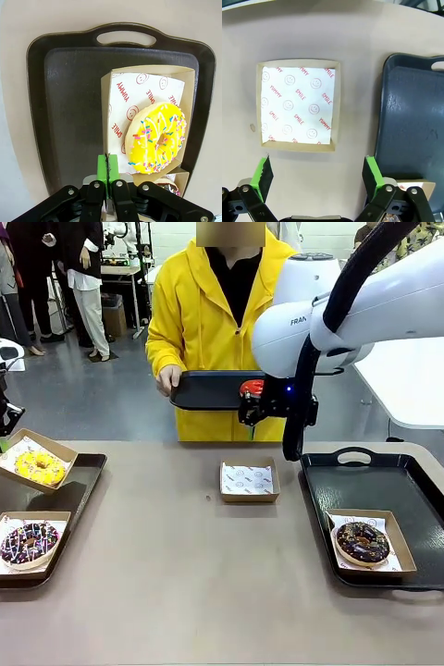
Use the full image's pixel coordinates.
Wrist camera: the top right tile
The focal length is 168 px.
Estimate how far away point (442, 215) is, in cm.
30.4
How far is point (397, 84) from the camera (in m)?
0.259
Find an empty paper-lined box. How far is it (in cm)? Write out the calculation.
Pixel: (298, 105)
Edges: (298, 59), (298, 150)
Apparent span = 150 - 59 = 91 px
Physical span ≈ 15.3 cm
Depth = focal length × physical span / apparent span = 168 × 15.3 / 91 = 28.2 cm
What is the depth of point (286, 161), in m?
0.316
